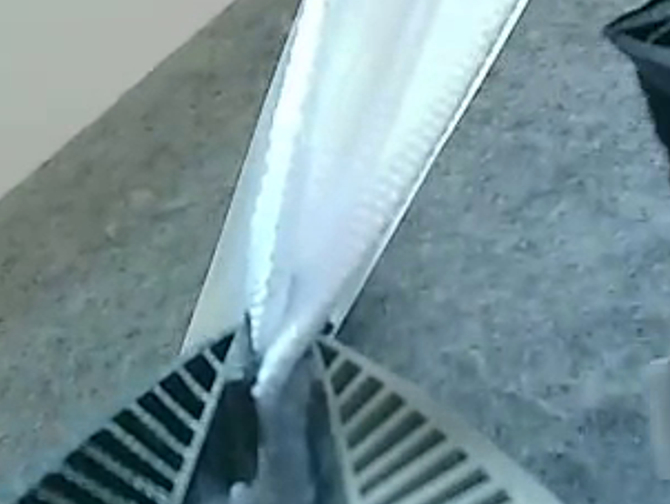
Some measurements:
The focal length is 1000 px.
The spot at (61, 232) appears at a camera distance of 17.8 inches.
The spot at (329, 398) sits 4.7 inches from the camera.
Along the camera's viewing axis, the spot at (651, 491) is 9.1 inches out.
